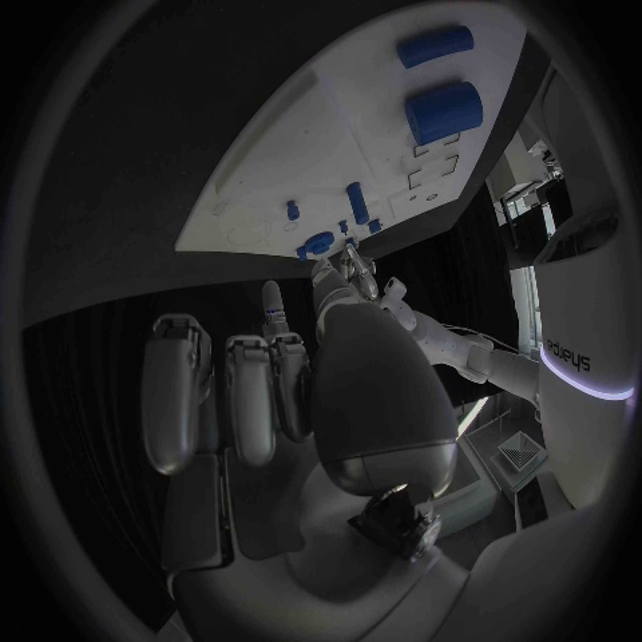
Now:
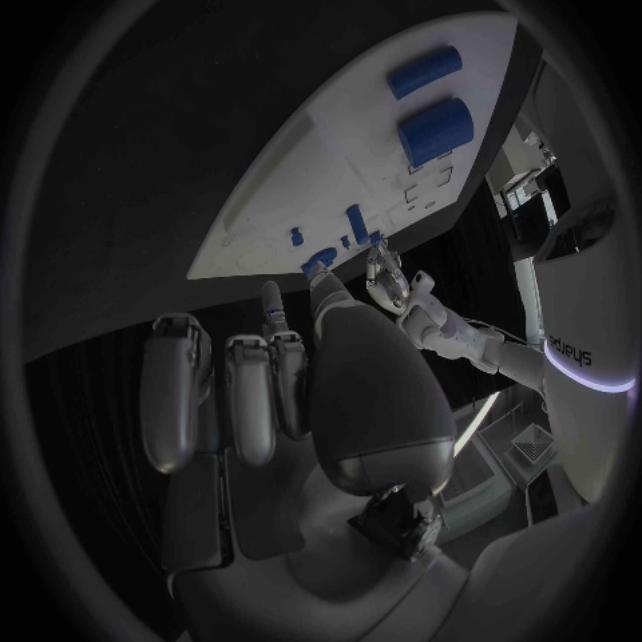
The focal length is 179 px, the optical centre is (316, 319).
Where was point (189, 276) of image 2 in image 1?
[177, 247]
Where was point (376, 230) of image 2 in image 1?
[375, 218]
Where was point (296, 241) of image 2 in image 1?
[291, 216]
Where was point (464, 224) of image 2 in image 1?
[463, 227]
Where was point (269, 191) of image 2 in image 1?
[266, 152]
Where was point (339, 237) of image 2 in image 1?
[337, 221]
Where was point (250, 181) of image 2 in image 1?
[246, 140]
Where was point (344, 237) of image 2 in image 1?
[342, 221]
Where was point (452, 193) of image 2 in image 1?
[456, 187]
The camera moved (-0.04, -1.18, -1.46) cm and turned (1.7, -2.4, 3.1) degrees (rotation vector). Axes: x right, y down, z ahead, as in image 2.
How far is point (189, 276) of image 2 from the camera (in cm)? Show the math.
Same point in image 1: (177, 247)
Lens distortion: too large to triangulate
Estimated depth ≈ 20.4 cm
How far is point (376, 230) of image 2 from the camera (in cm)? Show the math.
Same point in image 1: (375, 218)
Lens distortion: too large to triangulate
Estimated depth ≈ 32.4 cm
